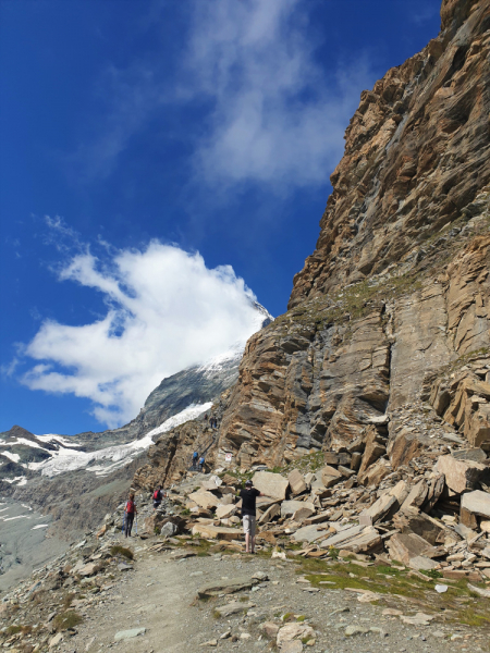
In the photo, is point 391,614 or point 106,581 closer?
point 391,614

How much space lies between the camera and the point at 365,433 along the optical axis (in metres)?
20.9

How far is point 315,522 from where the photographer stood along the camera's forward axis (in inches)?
621

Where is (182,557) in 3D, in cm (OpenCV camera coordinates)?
(-221, 818, 1325)

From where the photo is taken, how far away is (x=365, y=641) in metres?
5.61

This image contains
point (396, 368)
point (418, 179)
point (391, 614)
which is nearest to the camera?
point (391, 614)

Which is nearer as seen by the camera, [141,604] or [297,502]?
[141,604]

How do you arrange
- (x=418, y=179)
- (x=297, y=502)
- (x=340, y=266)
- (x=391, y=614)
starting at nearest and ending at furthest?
(x=391, y=614) < (x=297, y=502) < (x=418, y=179) < (x=340, y=266)

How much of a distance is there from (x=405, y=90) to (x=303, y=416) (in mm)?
53341

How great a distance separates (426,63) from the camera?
45844mm

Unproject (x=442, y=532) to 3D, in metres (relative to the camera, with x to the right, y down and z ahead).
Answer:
(5.89, 6.15, 11.17)

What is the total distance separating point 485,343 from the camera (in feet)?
61.6

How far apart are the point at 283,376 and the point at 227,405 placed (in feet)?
42.0

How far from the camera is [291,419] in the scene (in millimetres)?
30359

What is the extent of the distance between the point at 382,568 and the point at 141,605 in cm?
627

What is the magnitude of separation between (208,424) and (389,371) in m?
31.8

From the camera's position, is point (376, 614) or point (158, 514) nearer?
point (376, 614)

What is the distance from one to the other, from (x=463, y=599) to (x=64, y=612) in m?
9.41

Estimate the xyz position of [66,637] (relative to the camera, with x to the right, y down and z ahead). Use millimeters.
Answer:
(-3852, 6727, 8109)

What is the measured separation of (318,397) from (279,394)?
177 inches

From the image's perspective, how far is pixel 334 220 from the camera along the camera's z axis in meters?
58.6

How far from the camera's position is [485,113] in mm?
32656

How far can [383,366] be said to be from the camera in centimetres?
2581
